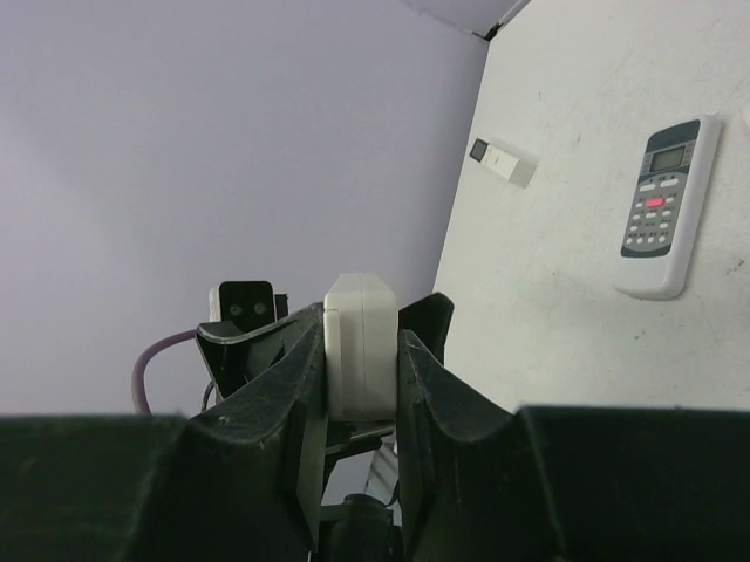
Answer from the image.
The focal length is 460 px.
To fit around the long white remote control at (677, 158), the fingers should spread 5.1 cm.
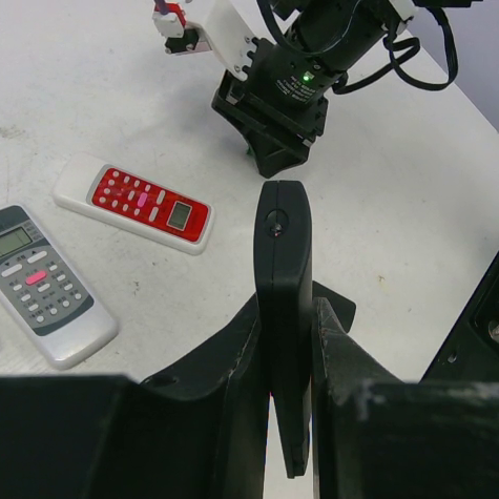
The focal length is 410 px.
To fit around the red-faced white remote at (94, 188), the fingers should spread 5.1 cm.
